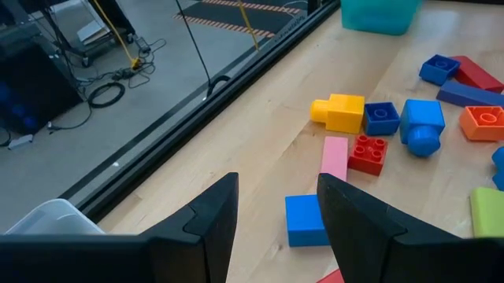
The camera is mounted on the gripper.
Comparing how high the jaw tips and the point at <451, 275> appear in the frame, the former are higher.
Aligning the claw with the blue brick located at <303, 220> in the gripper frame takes 3 cm to the right and 7 cm down.
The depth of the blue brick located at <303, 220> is 20 cm.
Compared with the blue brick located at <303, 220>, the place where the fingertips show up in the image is higher.
